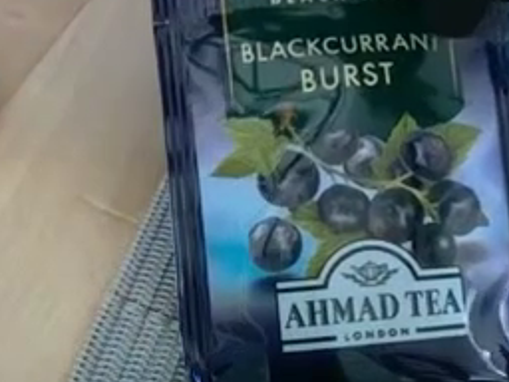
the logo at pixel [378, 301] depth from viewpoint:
0.11 m
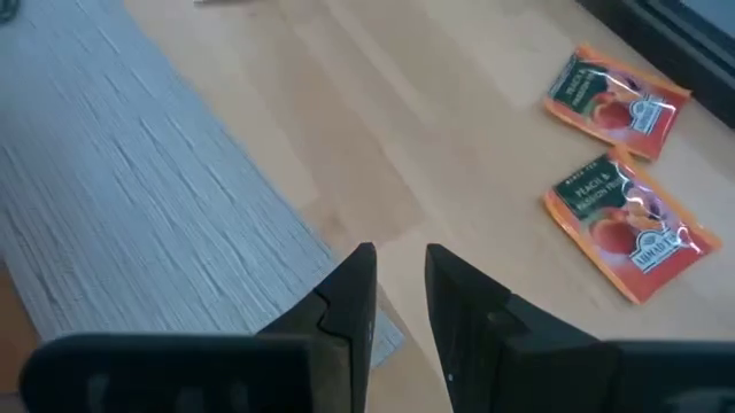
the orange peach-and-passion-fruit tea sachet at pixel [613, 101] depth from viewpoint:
0.24 m
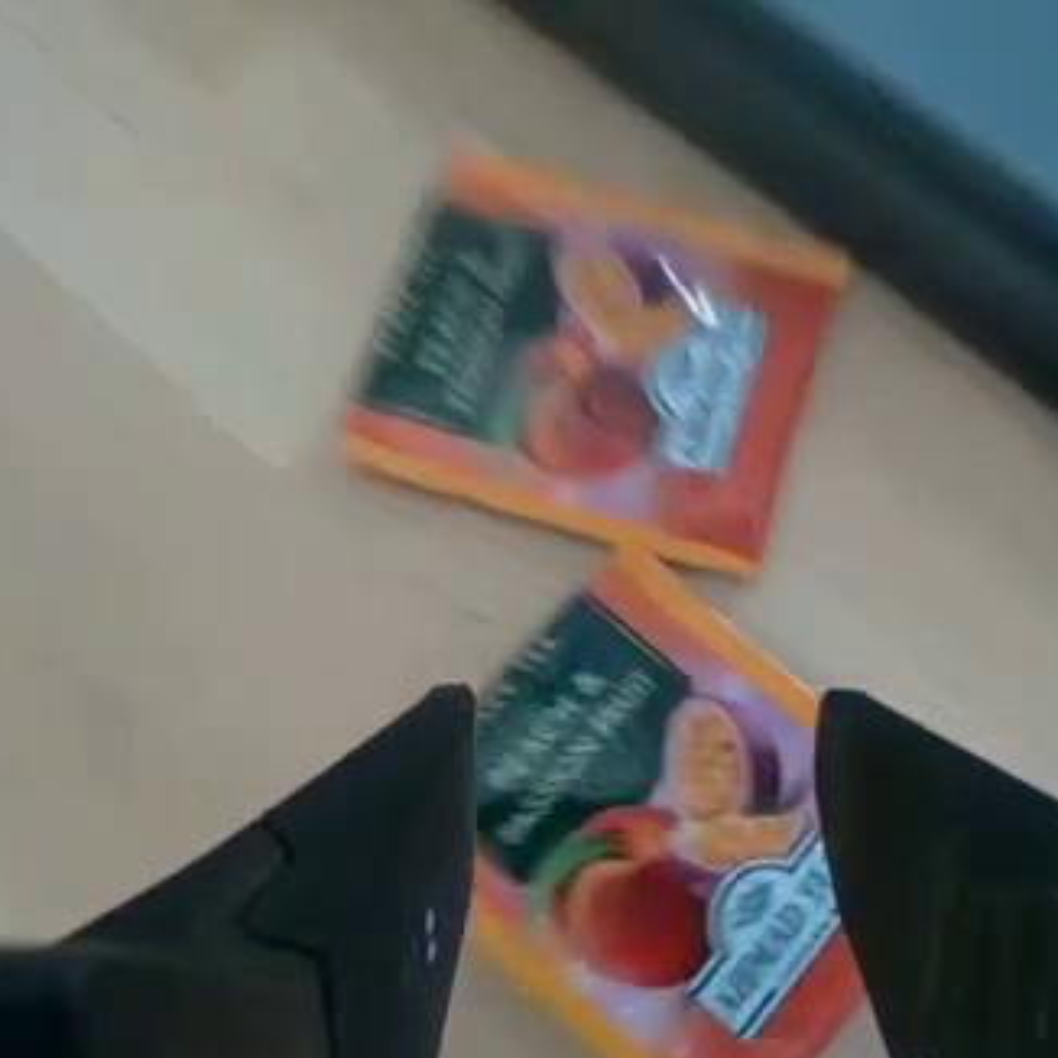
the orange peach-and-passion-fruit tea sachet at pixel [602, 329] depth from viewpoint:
0.18 m
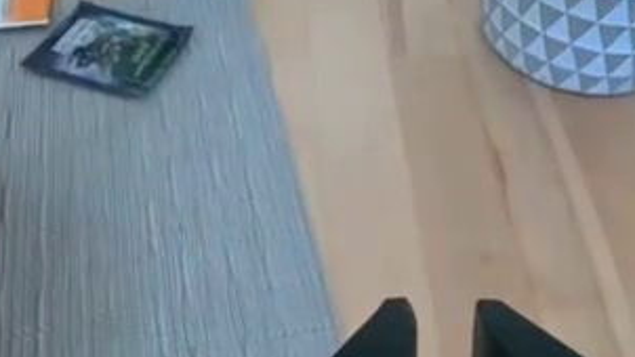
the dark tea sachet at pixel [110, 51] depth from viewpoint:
0.39 m
